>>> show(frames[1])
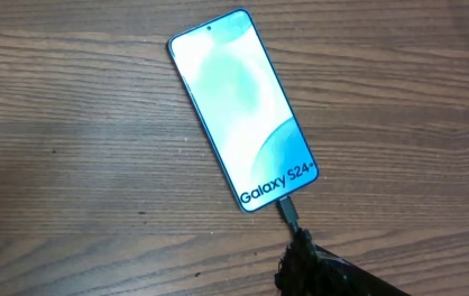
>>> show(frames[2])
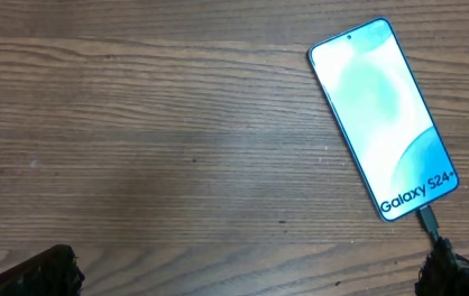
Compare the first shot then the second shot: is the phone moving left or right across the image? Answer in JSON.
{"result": "right"}

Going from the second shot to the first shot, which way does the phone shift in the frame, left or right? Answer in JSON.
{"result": "left"}

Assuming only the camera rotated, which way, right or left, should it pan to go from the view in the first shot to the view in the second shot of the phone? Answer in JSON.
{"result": "left"}

